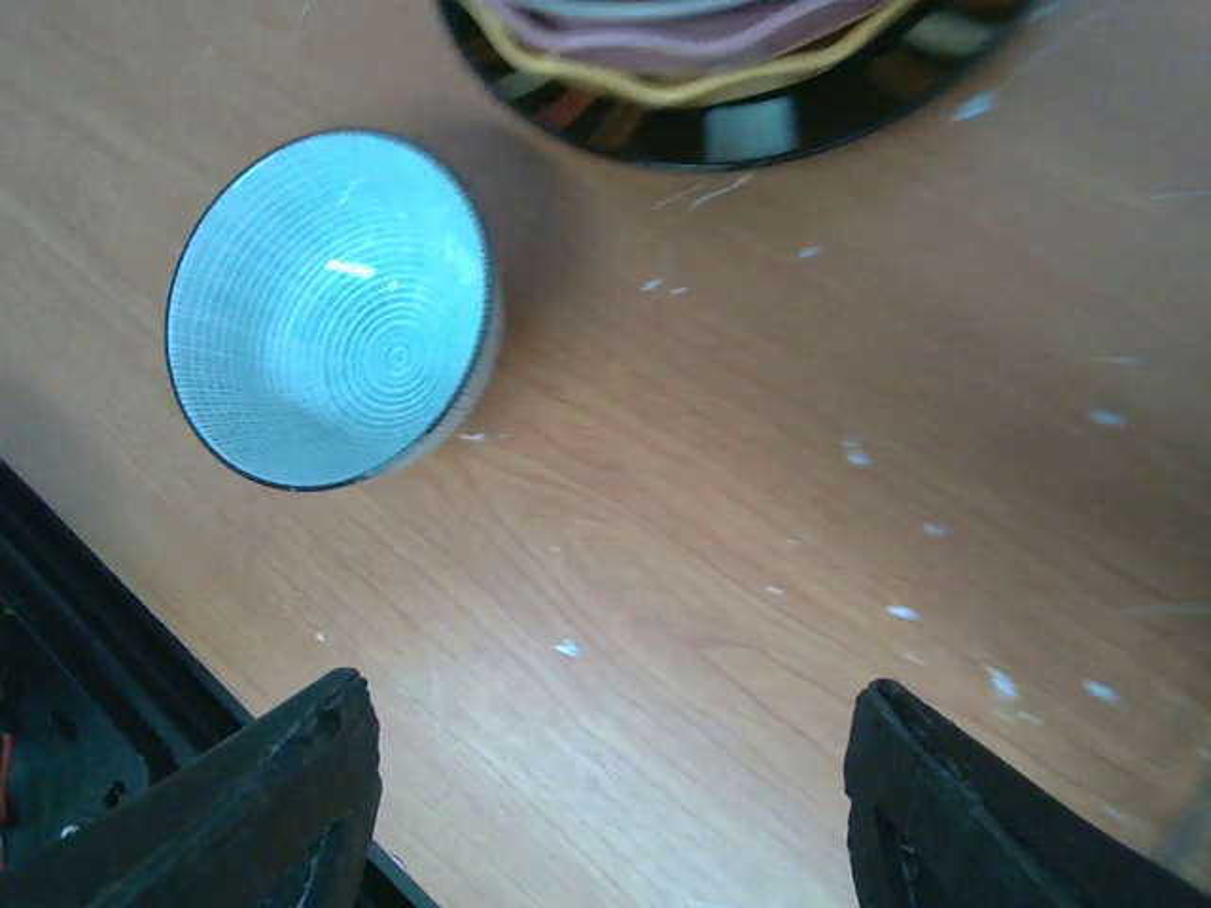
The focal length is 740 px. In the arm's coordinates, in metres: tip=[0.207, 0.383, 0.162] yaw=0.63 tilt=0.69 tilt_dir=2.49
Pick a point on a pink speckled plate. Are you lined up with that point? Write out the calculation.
Pink speckled plate: pixel (746, 36)
Where the gripper would land if lowered vertically: (725, 628)
Error right in the picture: about 0.017 m
Error up in the picture: about 0.152 m
Picture right, in the arm's axes = (cos(yaw), sin(yaw)) = (cos(0.63), sin(0.63)) = (0.808, 0.589)
Picture up, in the arm's axes = (-sin(yaw), cos(yaw)) = (-0.589, 0.808)
Move = error right * picture right + error up * picture up = 0.017 * (0.808, 0.589) + 0.152 * (-0.589, 0.808) = (-0.076, 0.133) m
Goal = tip + move = (0.207, 0.383) + (-0.076, 0.133) = (0.131, 0.516) m
Distance to move = sqrt((-0.076)^2 + 0.133^2) = 0.153 m
Lined up (within 0.02 m)? 0.153 >= 0.02, so no
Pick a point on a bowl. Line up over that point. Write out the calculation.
Bowl: pixel (333, 320)
Where the gripper would land if lowered vertically: (725, 628)
Error right in the picture: about -0.135 m
Error up in the picture: about 0.108 m
Picture right, in the arm's axes = (cos(yaw), sin(yaw)) = (cos(0.63), sin(0.63)) = (0.808, 0.589)
Picture up, in the arm's axes = (-sin(yaw), cos(yaw)) = (-0.589, 0.808)
Move = error right * picture right + error up * picture up = -0.135 * (0.808, 0.589) + 0.108 * (-0.589, 0.808) = (-0.173, 0.008) m
Goal = tip + move = (0.207, 0.383) + (-0.173, 0.008) = (0.034, 0.391) m
Distance to move = sqrt((-0.173)^2 + 0.008^2) = 0.173 m
Lined up before the move (within 0.02 m)? 0.173 >= 0.02, so no
